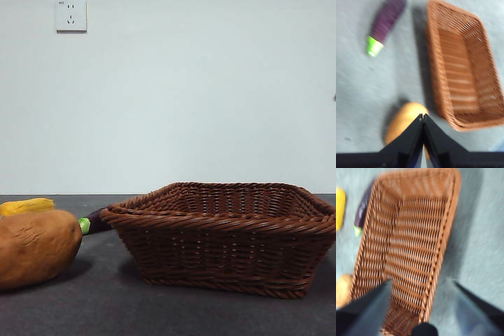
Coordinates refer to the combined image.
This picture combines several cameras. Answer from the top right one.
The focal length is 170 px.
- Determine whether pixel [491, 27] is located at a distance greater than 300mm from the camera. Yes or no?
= yes
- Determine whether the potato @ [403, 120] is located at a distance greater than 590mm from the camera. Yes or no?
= no
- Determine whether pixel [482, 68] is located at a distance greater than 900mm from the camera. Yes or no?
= no
